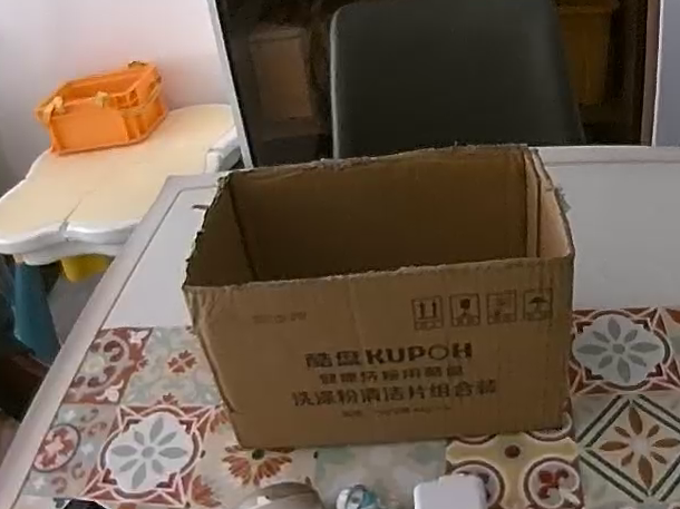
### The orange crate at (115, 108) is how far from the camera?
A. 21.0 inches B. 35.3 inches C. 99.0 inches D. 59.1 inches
D

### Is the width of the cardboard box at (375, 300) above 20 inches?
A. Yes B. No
B

